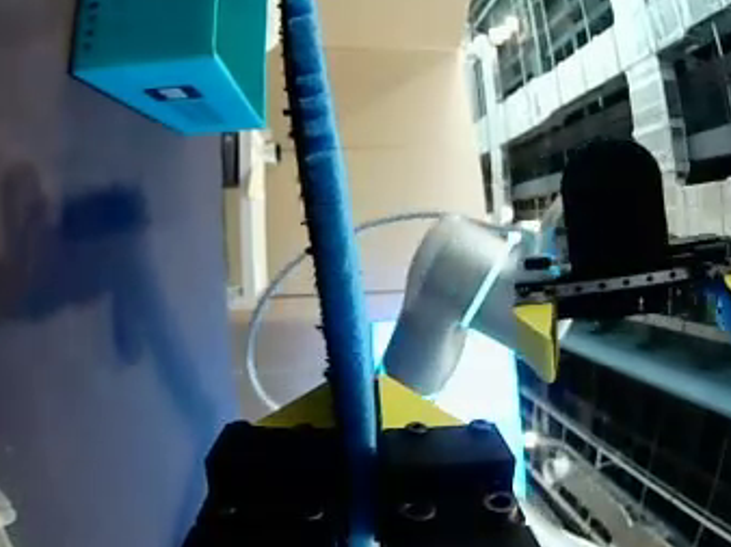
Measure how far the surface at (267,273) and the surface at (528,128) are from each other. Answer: 18.6 feet
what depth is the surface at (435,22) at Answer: 8.0 feet
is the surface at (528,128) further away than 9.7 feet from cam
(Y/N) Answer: Y
